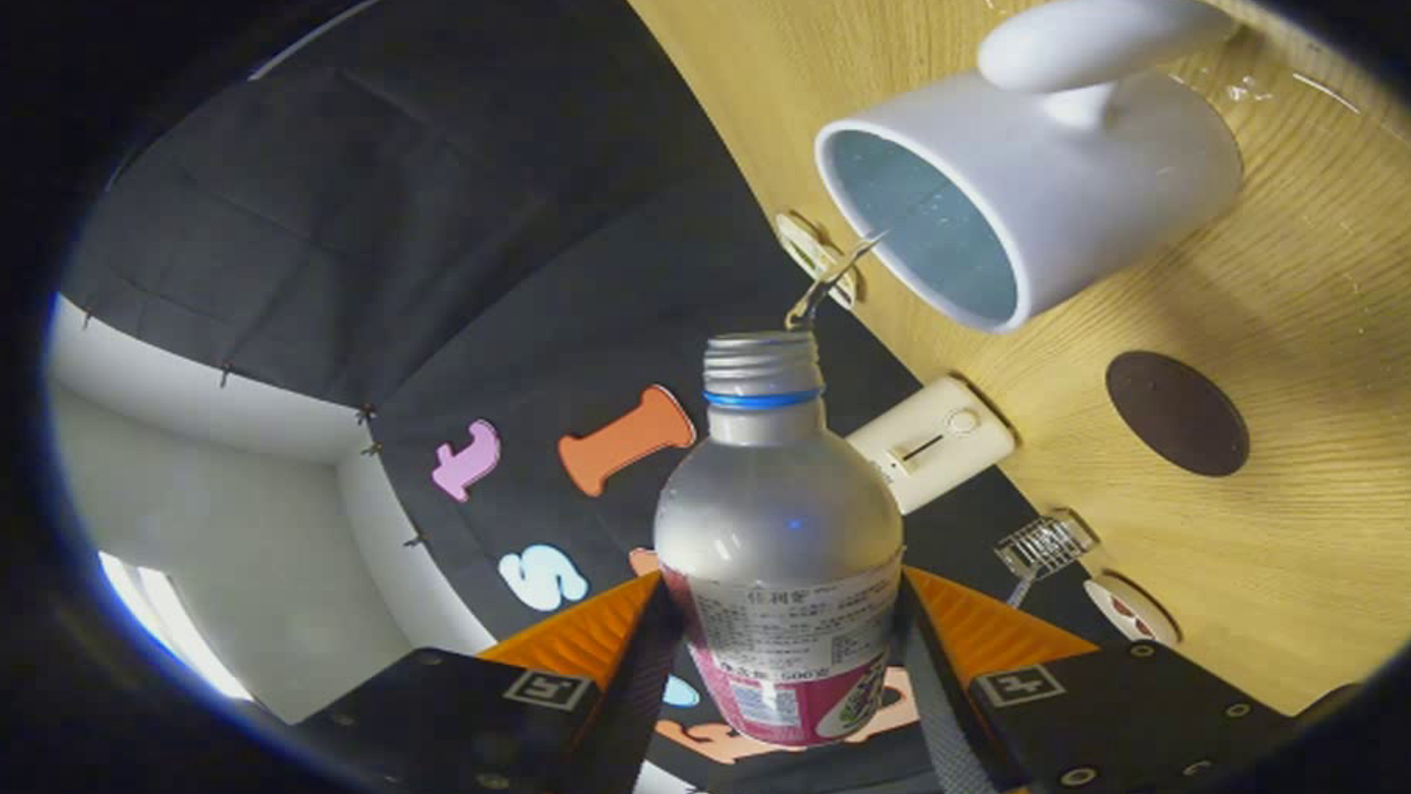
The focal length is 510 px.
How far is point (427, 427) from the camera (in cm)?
85.7
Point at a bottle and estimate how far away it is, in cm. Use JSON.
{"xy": [775, 520], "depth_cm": 10.1}
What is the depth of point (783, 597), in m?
0.10
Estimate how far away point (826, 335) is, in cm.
72.2
